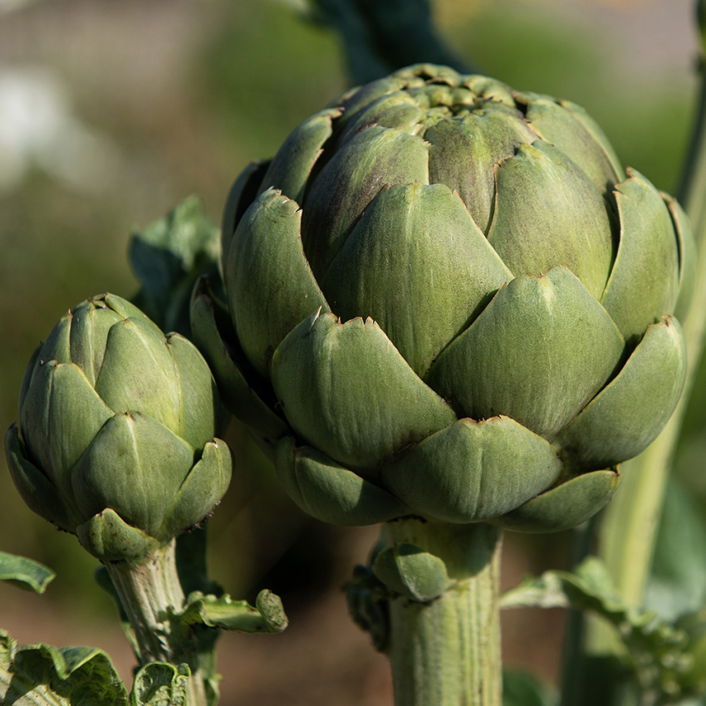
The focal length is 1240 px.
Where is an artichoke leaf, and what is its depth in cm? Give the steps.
Position in the image: (531, 354)
Endpoints: (443, 397), (610, 317)
Apparent size = sqrt((610 - 443)**2 + (397 - 317)**2) = 185 px
True size ~ 4.1 cm
Depth = focal length * true size / apparent size = 1240 * 4.1 / 185 = 27.5 cm
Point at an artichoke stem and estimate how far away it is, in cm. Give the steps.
Position in the image: (155, 617)
Endpoints: (137, 562), (195, 705)
Apparent size = sqrt((195 - 137)**2 + (705 - 562)**2) = 154 px
True size ~ 3.7 cm
Depth = focal length * true size / apparent size = 1240 * 3.7 / 154 = 29.8 cm
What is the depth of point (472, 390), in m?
0.279
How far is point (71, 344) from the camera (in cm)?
28.0
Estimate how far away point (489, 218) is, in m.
0.285
